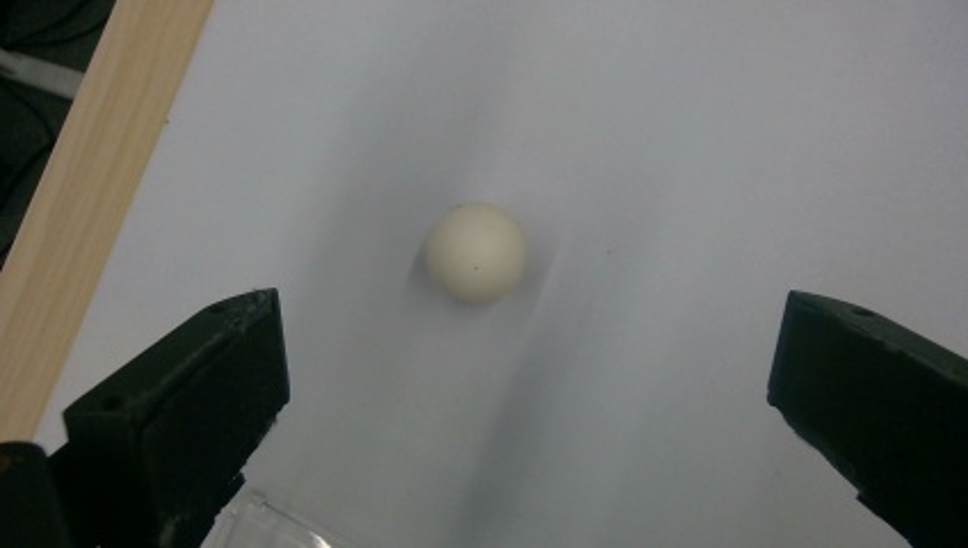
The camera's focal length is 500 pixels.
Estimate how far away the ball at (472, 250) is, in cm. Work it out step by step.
Real span ≈ 4.0 cm
Opposite edges: (440, 219), (513, 291)
Apparent span = sqrt((513 - 440)^2 + (291 - 219)^2) = 103 px
Distance = focal length * real span / apparent span = 500 * 4.0 / 103 = 19.4 cm
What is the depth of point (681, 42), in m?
0.218
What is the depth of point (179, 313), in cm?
25.0
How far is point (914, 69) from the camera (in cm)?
19.6
